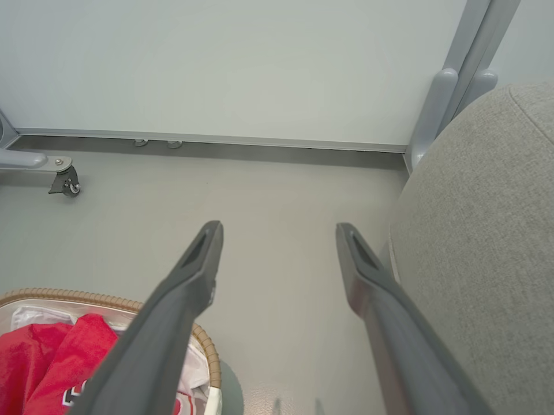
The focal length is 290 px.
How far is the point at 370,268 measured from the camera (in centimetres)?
8.5

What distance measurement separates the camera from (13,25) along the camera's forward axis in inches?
18.43

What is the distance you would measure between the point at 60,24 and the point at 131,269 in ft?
1.465

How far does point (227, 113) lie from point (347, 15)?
0.271 meters

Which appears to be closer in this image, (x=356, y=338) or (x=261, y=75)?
(x=356, y=338)

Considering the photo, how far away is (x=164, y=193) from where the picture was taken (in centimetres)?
60.4

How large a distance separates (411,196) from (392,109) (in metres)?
0.273

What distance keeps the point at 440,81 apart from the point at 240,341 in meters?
0.524

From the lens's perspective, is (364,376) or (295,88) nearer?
(364,376)

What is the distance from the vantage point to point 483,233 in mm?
205

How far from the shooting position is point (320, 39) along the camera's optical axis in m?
0.455

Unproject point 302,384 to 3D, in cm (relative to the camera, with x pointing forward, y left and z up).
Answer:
(36.9, -3.3, -23.1)

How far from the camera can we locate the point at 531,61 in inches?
17.79

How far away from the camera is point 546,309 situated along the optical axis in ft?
0.501

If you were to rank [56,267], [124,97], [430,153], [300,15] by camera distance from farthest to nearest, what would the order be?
[124,97] > [56,267] > [300,15] > [430,153]

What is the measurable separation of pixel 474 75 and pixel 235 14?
0.407m

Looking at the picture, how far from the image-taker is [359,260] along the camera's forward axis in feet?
0.290

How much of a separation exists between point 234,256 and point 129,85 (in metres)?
0.394

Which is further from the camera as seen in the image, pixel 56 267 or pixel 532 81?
pixel 56 267

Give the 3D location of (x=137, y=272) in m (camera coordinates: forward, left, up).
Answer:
(0.477, 0.240, -0.112)

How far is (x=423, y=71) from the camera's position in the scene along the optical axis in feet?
1.564

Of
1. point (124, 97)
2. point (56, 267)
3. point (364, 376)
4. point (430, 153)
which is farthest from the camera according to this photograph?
point (124, 97)

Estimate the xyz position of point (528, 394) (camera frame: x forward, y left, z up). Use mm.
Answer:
(148, -135, -100)
